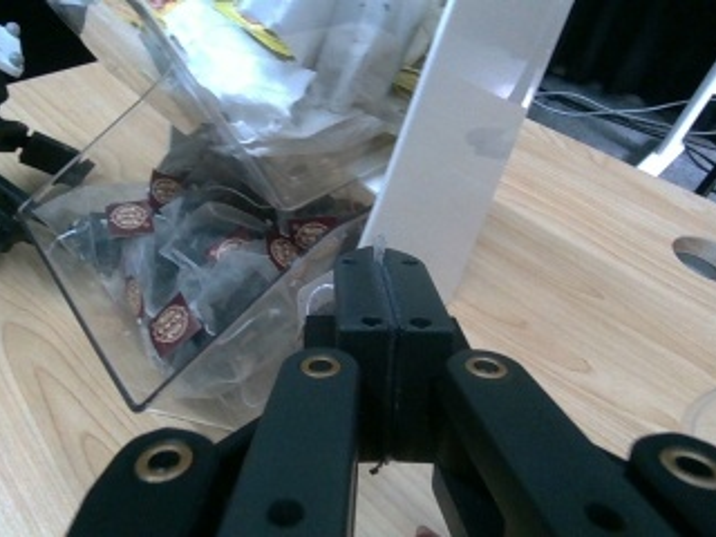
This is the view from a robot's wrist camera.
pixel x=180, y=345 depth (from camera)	18.3cm.
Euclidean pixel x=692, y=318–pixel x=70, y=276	36.3cm.
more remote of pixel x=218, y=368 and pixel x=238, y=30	Pixel x=218, y=368.
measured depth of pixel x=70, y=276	20.2cm.
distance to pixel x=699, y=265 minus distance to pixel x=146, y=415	15.0cm.
